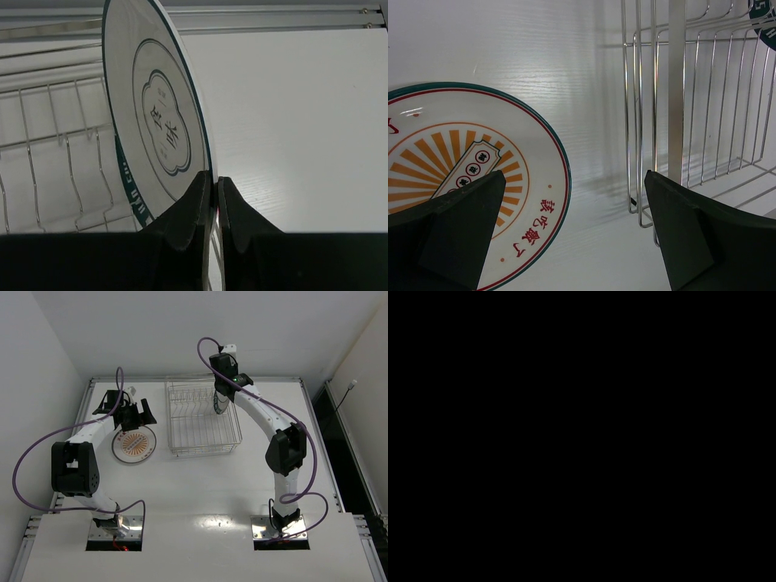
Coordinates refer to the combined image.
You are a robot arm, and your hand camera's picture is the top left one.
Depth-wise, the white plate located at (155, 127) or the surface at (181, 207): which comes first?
Closer: the surface at (181, 207)

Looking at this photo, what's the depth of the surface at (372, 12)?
About 52.6 centimetres from the camera.

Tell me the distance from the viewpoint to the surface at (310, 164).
Roughly 42.2 centimetres from the viewpoint.

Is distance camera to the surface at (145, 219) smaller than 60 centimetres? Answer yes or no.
yes

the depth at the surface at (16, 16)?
It's roughly 39.7 centimetres from the lens.

